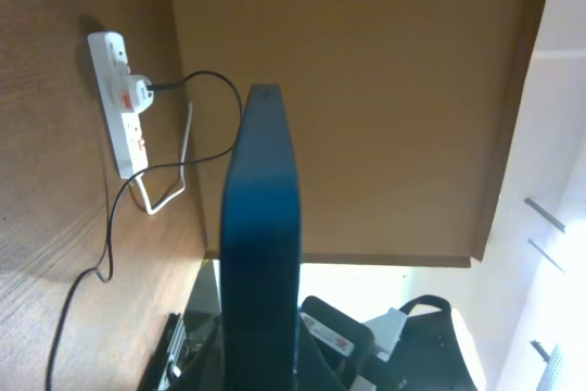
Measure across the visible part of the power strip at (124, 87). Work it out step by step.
Real span ≈ 19.8 cm
Opposite edges: (111, 32), (144, 167)
Span in the image = √((144 − 111)² + (167 − 32)²) = 139 px
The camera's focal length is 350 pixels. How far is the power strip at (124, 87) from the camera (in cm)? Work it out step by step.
Depth = focal length × real span / span in the image = 350 × 19.8 / 139 = 49.9 cm
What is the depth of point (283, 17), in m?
0.774
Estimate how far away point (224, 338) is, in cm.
6.7
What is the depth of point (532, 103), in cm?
224.7
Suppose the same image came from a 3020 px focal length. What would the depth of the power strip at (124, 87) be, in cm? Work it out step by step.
Depth = focal length × real span / span in the image = 3020 × 19.8 / 139 = 430.2 cm
